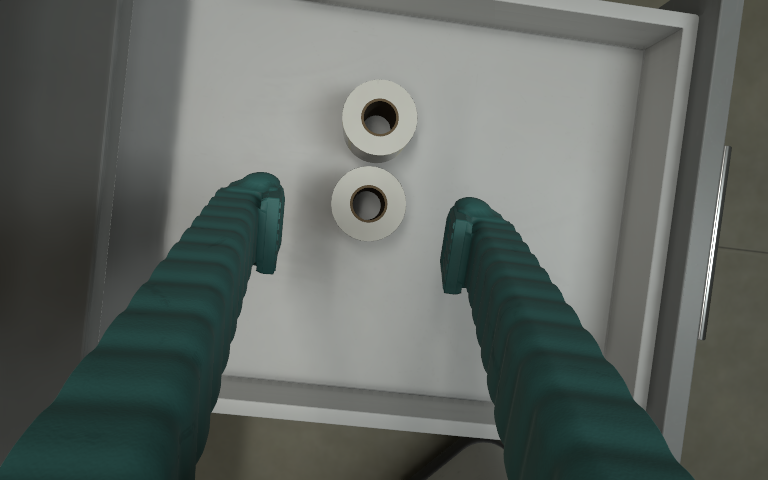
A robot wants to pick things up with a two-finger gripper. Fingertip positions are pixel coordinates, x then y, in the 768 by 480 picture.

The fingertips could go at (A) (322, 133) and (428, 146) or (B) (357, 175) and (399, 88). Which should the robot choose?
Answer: A

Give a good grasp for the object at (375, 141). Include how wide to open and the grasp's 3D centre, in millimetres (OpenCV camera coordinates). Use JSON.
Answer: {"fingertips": [[330, 108], [423, 138]], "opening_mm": 80, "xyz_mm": [-5, -95, 461]}

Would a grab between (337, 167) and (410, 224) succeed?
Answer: Yes

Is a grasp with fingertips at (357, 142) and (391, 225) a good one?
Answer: No

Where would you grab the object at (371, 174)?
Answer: [[321, 199], [413, 209]]

